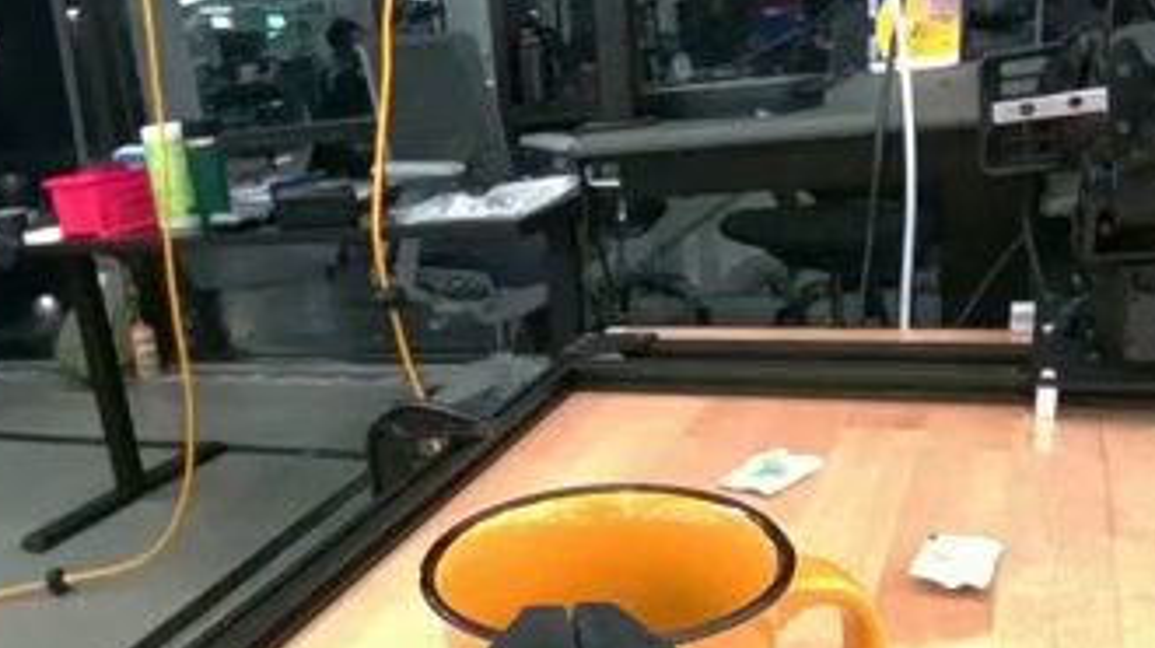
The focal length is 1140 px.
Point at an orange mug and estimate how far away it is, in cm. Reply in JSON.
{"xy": [673, 555], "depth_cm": 38.6}
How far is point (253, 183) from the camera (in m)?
2.611
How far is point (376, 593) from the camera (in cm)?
55.9
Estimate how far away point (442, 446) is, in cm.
70.6
